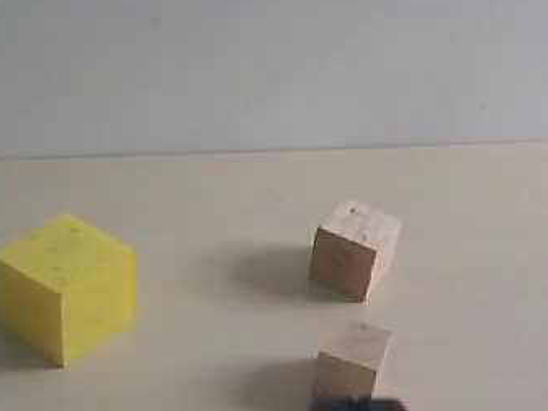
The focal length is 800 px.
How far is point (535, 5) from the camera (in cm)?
74.2
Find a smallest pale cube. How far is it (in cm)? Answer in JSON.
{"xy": [352, 357], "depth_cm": 49.2}
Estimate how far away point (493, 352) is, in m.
0.577
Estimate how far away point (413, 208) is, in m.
0.709
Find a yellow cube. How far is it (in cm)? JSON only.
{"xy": [66, 275], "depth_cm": 47.8}
